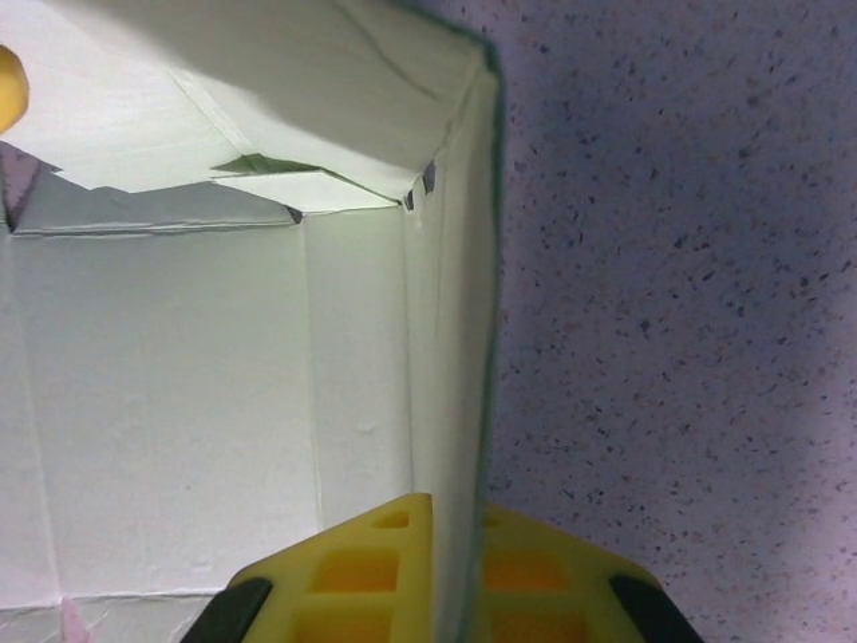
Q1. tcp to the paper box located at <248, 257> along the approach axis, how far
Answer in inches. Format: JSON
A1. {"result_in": 3.8}

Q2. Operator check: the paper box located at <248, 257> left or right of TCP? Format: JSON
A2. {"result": "left"}

